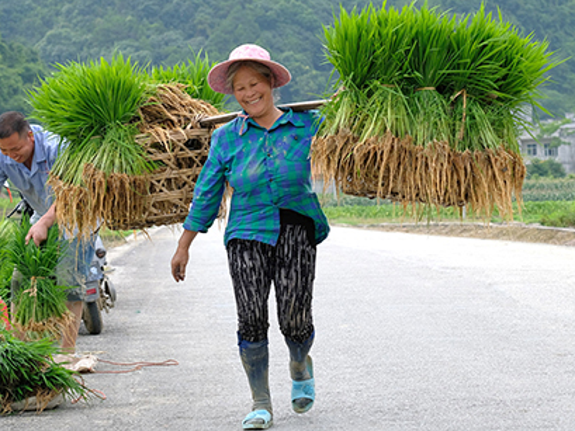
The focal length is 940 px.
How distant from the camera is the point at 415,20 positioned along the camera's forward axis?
15.7 ft

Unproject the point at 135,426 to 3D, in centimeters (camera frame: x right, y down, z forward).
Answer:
(-78, 108, 480)

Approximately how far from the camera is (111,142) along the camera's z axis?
5464 millimetres

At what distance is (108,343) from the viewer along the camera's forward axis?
7.83 meters

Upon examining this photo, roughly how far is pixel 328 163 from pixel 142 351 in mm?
3244

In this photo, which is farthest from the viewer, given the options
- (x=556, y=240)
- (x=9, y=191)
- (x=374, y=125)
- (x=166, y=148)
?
(x=556, y=240)

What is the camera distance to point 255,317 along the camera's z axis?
4781 millimetres

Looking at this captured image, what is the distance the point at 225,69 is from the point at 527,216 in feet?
119

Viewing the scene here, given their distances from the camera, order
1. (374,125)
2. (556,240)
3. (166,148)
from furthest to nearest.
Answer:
1. (556,240)
2. (166,148)
3. (374,125)

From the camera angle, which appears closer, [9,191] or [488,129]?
[488,129]

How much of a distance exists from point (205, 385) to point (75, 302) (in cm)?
128

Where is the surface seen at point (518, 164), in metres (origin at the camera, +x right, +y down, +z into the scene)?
(1.15, -0.25, 4.74)

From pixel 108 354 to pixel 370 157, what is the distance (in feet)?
11.3

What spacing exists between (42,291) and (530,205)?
45.3 meters

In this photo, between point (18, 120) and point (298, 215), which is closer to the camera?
point (298, 215)

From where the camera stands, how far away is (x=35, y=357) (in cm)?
515

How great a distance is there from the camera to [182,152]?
18.1 ft

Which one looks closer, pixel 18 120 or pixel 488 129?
pixel 488 129

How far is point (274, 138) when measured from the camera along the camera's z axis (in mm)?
4841

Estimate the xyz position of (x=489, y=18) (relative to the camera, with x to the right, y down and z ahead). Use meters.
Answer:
(1.03, -1.00, 4.82)

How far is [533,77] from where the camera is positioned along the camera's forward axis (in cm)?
484

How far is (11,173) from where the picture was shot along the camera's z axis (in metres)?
6.27

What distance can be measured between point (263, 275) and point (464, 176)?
3.66 ft
